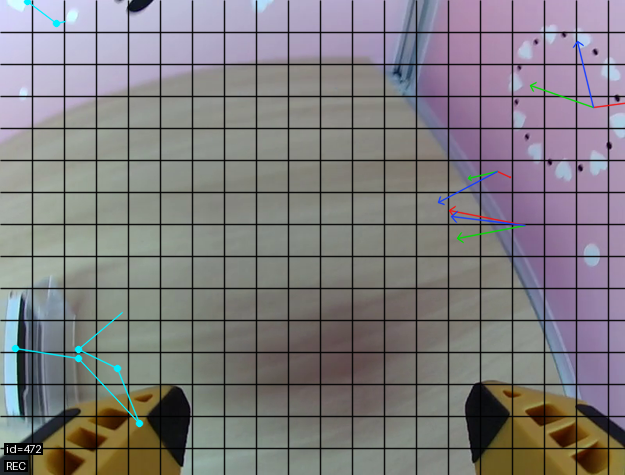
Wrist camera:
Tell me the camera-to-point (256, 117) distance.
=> ~0.353 metres
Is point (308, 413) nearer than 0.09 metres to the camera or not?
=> no
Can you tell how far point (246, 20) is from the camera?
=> ~0.383 metres
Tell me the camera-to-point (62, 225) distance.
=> ~0.249 metres
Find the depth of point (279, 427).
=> ~0.183 metres
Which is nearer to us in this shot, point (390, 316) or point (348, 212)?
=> point (390, 316)
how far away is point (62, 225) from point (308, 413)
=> ~0.293 metres
